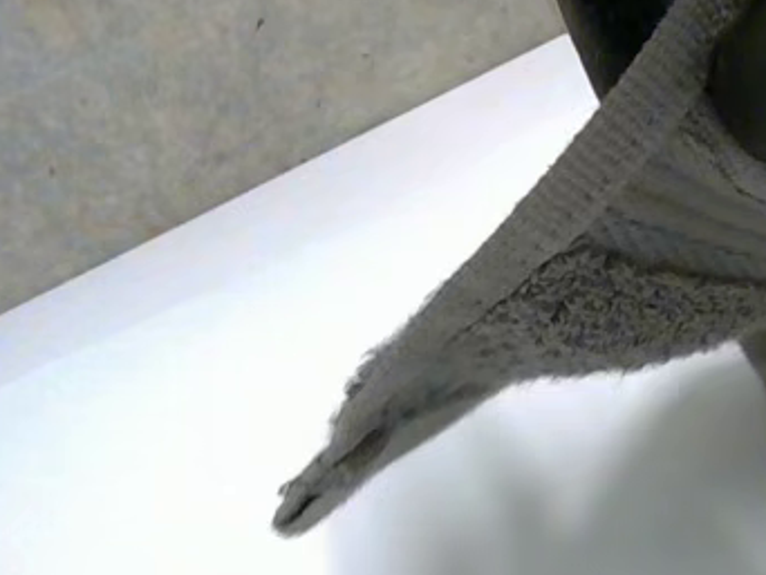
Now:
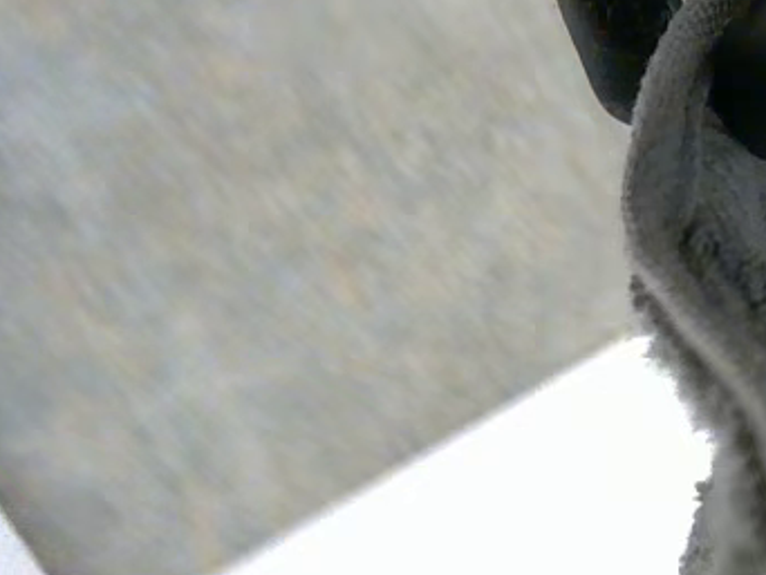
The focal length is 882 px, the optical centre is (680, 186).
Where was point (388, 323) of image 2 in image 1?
[124, 74]
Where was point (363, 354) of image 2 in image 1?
[94, 109]
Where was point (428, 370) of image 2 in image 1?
[180, 131]
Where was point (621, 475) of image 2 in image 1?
[382, 242]
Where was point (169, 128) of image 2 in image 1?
out of view
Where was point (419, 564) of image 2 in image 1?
[143, 337]
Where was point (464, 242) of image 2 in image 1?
out of view
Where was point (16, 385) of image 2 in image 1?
out of view
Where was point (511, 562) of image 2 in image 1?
[243, 332]
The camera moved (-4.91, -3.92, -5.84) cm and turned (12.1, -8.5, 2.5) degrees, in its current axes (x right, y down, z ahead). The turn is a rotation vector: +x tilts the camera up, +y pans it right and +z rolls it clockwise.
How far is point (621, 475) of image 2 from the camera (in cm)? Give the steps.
In image 1: (382, 242)
Lens distortion: small
With the camera's turn undone = (382, 242) rotated by (-12.1, 8.5, -2.5) degrees = (521, 439)
Shift in x = 521 - 621 = -100 px
Pixels from centre = 521 - 680 = -159 px
Depth = (focal length * move right - pixels from centre * move ahead) / shift = (882 * (-4.91) - (-159) * (-5.84)) / (-100) = (-4330.62 - 928.56) / (-100) = -5259.18 / (-100) = 52.6 cm
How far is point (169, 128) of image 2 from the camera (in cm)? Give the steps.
In image 1: out of view, so can't triangulate
Depth ≈ 60.9 cm
